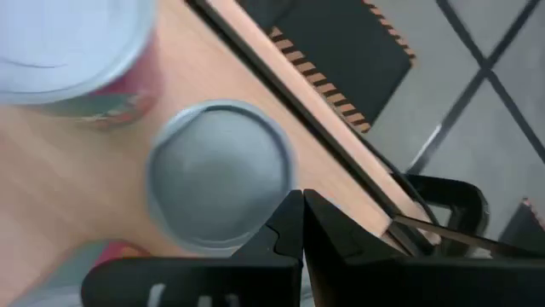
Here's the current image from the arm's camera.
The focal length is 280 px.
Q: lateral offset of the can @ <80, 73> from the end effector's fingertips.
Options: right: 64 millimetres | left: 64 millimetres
left: 64 millimetres
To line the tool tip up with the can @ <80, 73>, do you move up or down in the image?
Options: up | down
up
